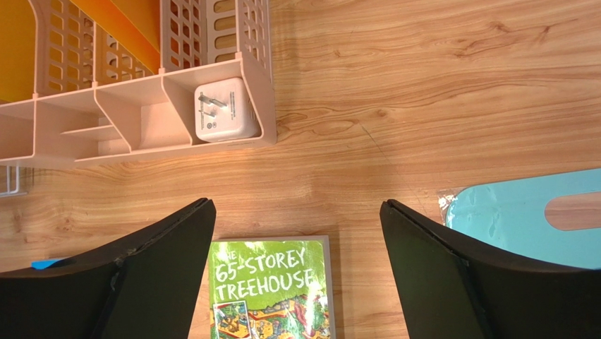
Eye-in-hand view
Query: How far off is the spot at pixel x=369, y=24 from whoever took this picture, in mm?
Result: 330mm.
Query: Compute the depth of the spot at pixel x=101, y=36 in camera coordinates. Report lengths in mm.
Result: 314mm.
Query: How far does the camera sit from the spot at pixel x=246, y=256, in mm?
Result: 316mm.
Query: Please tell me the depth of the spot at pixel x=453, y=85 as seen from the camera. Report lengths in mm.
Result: 304mm.
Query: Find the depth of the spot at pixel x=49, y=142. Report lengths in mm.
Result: 331mm.
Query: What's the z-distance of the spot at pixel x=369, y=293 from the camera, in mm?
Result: 307mm.
